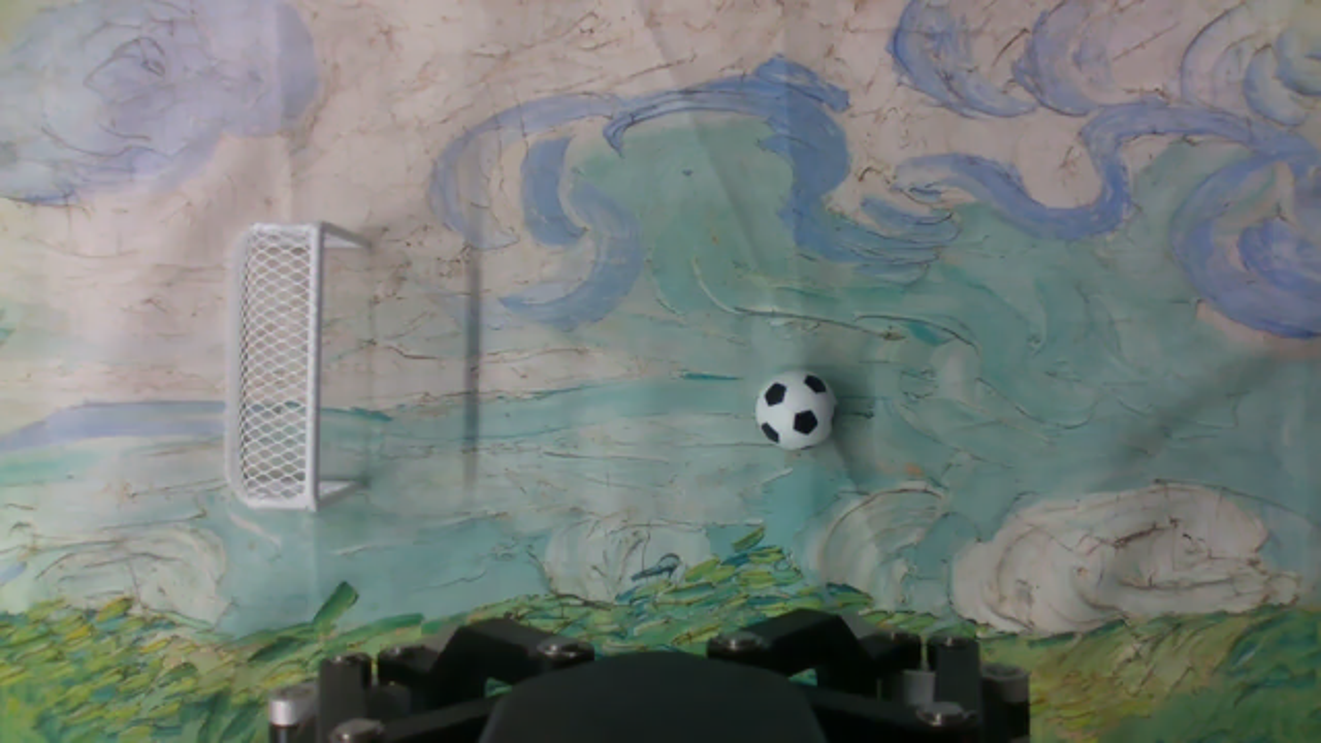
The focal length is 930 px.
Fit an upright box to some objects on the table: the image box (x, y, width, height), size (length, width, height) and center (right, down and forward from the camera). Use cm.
white toy soccer goal: [225, 223, 144, 287]; [12.3, 7.5, 6.1]; [-15.5, -0.2, 39.2] cm

